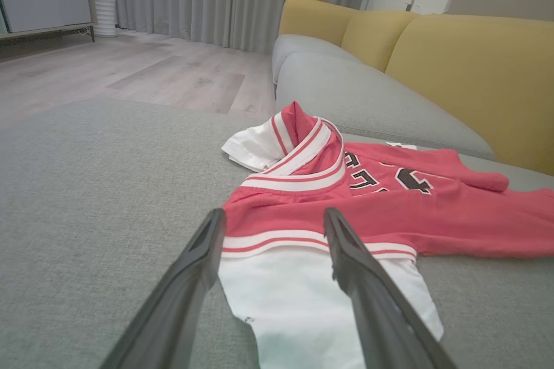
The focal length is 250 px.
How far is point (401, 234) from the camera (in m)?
0.21
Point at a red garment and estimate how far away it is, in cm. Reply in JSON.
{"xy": [424, 206], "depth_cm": 23.1}
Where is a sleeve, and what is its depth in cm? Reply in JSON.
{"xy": [263, 144], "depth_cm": 27.3}
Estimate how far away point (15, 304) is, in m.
0.14
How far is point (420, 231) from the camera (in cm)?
22.0
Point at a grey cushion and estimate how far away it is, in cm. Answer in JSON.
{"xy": [342, 91], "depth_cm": 73.2}
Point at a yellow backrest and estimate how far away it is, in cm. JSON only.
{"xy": [507, 70], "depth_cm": 69.8}
